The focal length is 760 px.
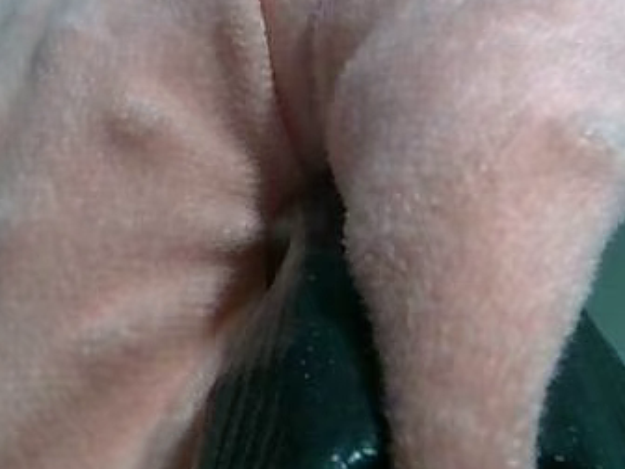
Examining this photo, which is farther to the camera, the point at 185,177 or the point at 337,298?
the point at 185,177

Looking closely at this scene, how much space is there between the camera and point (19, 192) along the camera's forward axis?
0.310ft

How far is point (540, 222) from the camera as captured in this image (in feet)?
0.195

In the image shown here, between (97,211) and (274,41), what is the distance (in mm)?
31

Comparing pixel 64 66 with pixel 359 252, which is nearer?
pixel 359 252

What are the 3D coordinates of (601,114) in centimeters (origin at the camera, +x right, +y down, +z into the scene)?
(2.5, -1.0, 6.4)

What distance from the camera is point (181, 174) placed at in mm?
96

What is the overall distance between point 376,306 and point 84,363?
4.2 centimetres

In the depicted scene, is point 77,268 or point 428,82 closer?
point 428,82

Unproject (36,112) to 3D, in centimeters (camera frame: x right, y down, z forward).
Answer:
(-3.6, -1.6, 9.9)

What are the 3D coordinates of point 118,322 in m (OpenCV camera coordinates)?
(-0.022, 0.010, 0.091)

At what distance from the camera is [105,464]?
0.088m

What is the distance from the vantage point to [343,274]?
0.069 m

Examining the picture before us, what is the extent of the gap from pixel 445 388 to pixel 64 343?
1.94 inches

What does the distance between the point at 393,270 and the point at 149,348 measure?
4.0cm

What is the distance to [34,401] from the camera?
8.8 cm

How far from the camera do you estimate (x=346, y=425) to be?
0.193 feet

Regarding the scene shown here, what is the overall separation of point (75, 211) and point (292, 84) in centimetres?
3.1

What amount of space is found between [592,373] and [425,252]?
0.057 feet

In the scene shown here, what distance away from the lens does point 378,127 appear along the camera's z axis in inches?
2.66

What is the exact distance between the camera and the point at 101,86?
98 millimetres
